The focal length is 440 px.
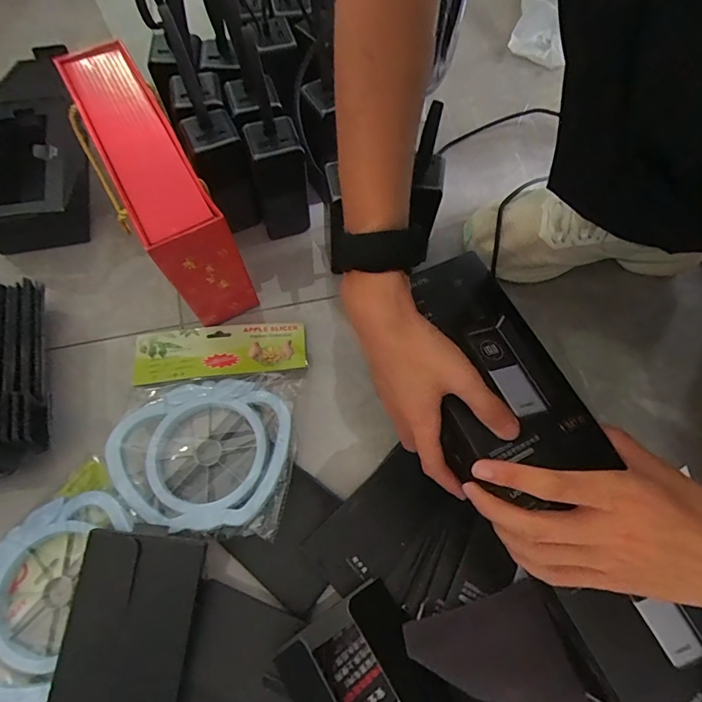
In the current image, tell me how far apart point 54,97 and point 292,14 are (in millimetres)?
314

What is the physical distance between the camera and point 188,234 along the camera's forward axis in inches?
14.12

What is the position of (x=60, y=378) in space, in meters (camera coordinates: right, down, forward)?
(-0.320, 0.030, 0.490)

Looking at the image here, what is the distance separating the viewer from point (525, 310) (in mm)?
521

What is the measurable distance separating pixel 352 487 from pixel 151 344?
26.7 centimetres

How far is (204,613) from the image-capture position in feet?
1.236

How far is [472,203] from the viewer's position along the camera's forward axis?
591mm

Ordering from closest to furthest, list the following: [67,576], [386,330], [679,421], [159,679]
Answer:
[386,330], [159,679], [67,576], [679,421]

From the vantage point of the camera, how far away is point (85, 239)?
53.4 cm

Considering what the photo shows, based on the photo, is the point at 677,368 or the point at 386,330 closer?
the point at 386,330

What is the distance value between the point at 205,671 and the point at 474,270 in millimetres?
401

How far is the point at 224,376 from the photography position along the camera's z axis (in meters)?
0.459

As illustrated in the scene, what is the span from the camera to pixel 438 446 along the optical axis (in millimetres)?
348

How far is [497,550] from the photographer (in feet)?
1.199

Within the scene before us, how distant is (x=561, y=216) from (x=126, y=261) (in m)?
0.511

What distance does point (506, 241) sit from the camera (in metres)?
0.497

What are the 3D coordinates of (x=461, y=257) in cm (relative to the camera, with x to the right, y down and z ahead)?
(9.7, -8.1, 38.8)

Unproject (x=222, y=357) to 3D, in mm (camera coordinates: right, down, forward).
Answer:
(-136, 7, 472)

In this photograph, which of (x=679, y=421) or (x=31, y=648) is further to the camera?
(x=679, y=421)

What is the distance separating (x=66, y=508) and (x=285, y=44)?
530 mm

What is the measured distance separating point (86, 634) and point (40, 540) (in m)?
0.102

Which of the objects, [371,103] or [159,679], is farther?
[159,679]

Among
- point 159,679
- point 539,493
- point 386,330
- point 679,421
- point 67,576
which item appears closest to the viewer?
point 539,493
